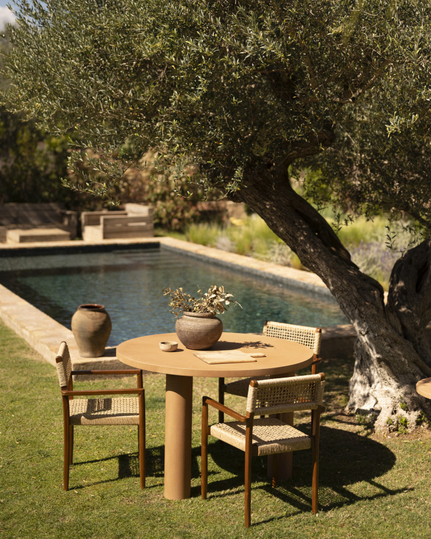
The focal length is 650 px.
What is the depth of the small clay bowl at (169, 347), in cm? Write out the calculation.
Endpoints: (159, 346), (178, 346)
True span ~ 13.5 cm
Span in pixels = 178 - 159 = 19 px
Distance from the camera = focal length * true span / span in pixels = 650 * 13.5 / 19 = 461.8 cm
